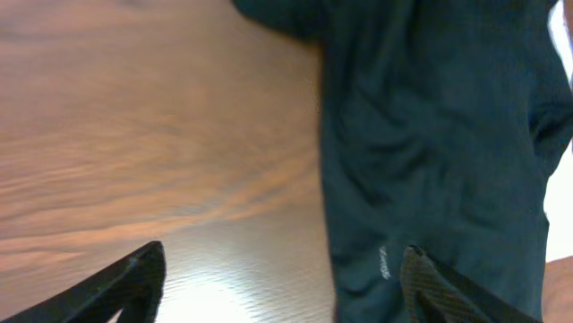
The approach depth from the fingertips to the black garment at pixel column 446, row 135 is about 21cm.
Taken left-right from the claw, the black garment is located 17cm right.
